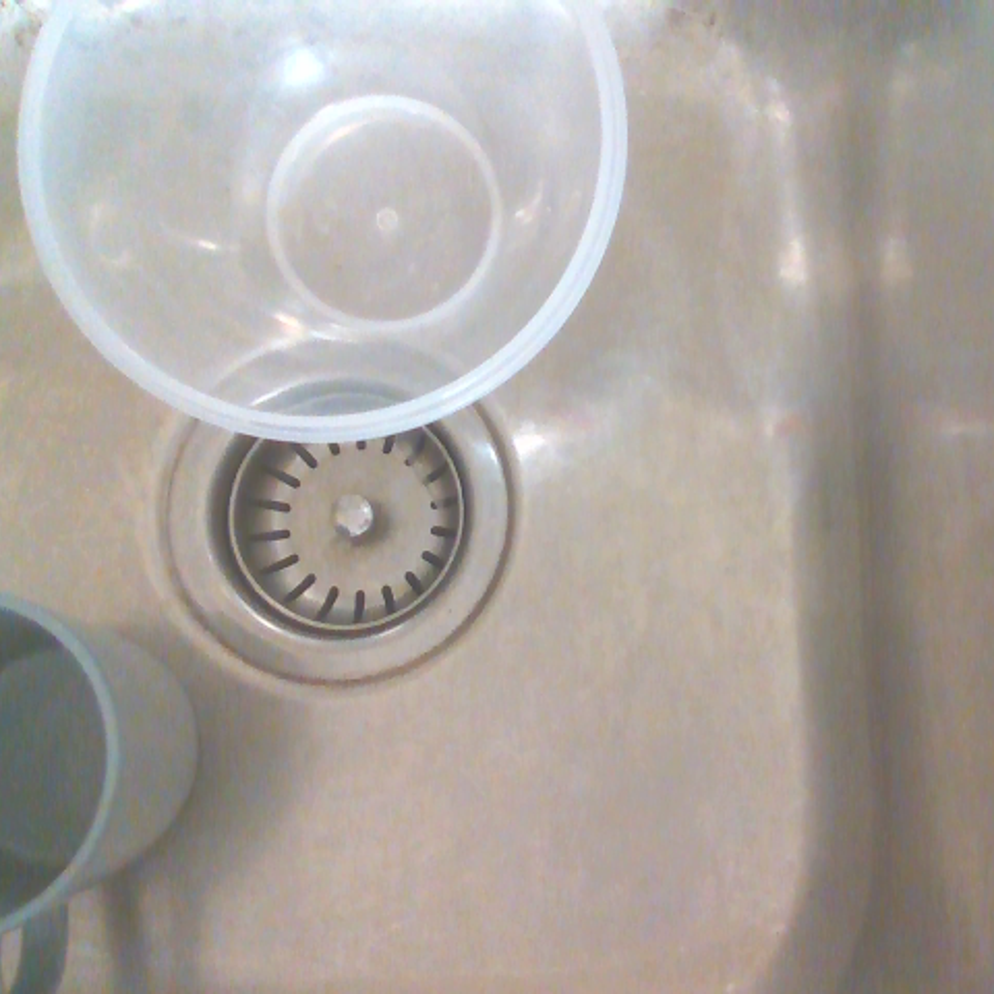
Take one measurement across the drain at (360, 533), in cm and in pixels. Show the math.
True size ≈ 7.5 cm
Edge pixels: (232, 544), (463, 526)
Size in the image = √((463 − 232)² + (544 − 526)²) = 232 px
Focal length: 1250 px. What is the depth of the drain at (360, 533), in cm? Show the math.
Depth = focal length × true size ÷ size in the image = 1250 × 7.5 ÷ 232 = 40.4 cm
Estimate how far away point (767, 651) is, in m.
0.387
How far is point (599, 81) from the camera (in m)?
0.347
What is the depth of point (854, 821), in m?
0.384
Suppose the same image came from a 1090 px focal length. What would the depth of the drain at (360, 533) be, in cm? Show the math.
Depth = focal length × true size ÷ size in the image = 1090 × 7.5 ÷ 232 = 35.2 cm
